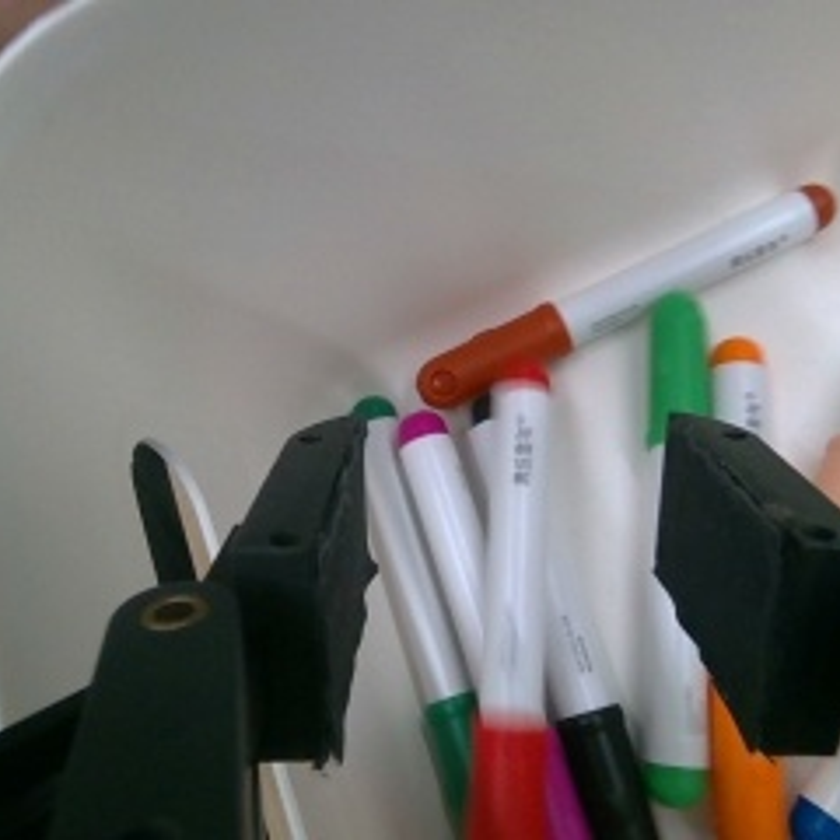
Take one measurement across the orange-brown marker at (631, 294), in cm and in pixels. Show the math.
True size ≈ 13.4 cm
Opposite edges: (420, 394), (835, 199)
Apparent size = sqrt((835 - 420)^2 + (394 - 199)^2) = 459 px
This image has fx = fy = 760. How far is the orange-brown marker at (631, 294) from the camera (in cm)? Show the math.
Distance from the camera = focal length * true size / apparent size = 760 * 13.4 / 459 = 22.2 cm
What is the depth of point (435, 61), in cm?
14.5
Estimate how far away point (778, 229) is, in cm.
21.8
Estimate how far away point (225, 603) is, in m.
0.07
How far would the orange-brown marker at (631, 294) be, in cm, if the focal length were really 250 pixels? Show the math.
Distance from the camera = focal length * true size / apparent size = 250 * 13.4 / 459 = 7.3 cm
